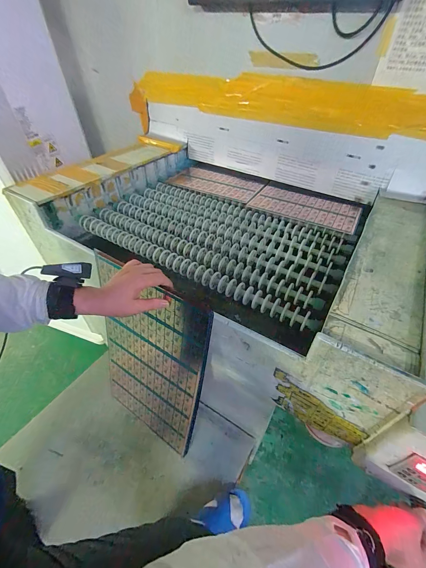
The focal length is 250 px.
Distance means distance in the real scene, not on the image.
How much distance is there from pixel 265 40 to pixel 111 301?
0.787m

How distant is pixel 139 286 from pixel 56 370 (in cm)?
137.0

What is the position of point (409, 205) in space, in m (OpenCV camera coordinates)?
(0.505, -0.200, 0.617)

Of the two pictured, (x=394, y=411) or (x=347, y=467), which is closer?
(x=394, y=411)

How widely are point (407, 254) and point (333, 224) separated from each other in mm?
219

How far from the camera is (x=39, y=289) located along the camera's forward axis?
0.428 meters

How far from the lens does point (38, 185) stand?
678 millimetres

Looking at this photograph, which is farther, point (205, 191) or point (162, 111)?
point (162, 111)

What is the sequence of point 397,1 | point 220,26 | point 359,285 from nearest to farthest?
1. point 359,285
2. point 397,1
3. point 220,26

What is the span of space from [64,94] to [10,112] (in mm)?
360

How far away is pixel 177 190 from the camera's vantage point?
32.87 inches

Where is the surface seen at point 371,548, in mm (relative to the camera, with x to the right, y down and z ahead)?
(188, 310, 287)

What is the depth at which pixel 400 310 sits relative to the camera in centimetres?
38.4

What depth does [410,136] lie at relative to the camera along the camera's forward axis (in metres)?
0.604

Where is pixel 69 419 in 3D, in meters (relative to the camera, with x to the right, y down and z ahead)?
(-0.439, 0.418, 0.806)

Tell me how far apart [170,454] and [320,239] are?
74.2cm

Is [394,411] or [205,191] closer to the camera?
[394,411]

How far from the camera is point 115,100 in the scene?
42.58 inches

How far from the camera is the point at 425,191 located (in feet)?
2.089

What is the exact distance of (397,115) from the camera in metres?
0.592

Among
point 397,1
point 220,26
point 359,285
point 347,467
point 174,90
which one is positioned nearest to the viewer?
point 359,285

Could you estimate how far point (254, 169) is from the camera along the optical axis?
87.4 cm

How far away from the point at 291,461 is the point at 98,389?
93.2cm
